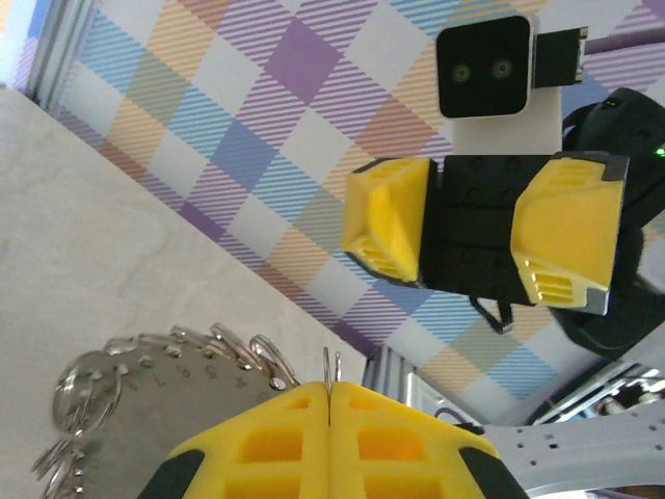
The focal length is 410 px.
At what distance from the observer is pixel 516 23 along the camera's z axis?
0.173m

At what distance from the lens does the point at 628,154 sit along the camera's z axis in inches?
8.85

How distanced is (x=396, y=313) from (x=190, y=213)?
40.9 cm

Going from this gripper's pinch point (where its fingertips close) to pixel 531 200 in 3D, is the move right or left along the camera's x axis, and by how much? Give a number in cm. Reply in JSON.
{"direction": "right", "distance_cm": 5.8}

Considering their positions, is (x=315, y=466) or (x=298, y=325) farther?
(x=298, y=325)

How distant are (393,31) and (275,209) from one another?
32.4cm

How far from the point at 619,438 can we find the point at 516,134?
0.346 m

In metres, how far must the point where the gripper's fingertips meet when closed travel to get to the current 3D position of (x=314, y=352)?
0.530

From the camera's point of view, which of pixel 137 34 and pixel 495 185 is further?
pixel 137 34

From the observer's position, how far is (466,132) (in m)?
0.207

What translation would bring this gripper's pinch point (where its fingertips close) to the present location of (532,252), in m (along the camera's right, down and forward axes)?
(0.058, -0.035, 0.024)

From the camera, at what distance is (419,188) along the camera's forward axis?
0.177 meters

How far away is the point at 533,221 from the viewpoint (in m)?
0.116

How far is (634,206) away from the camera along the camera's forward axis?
238mm

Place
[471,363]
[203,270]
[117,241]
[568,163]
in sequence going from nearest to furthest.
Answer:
[568,163]
[117,241]
[203,270]
[471,363]

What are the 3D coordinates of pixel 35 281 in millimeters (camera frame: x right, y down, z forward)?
(-301, 31, 419)

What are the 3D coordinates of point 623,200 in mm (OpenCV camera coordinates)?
(172, -29, 233)

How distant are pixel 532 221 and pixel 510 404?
75.3 cm

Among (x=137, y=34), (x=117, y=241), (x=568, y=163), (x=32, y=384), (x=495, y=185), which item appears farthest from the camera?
(x=137, y=34)

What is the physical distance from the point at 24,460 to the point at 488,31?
1.365 feet

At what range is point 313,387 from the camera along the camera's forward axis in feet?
0.283

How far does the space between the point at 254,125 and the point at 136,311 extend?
1.123ft

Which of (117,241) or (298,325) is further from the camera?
(298,325)

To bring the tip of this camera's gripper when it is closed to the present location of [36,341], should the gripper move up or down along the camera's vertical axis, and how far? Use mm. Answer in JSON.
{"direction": "down", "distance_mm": 49}

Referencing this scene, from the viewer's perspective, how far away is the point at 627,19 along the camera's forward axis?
0.504 meters

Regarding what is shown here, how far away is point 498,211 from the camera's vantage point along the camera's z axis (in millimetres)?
190

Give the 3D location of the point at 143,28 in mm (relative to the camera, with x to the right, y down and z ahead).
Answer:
(-284, -346, 628)
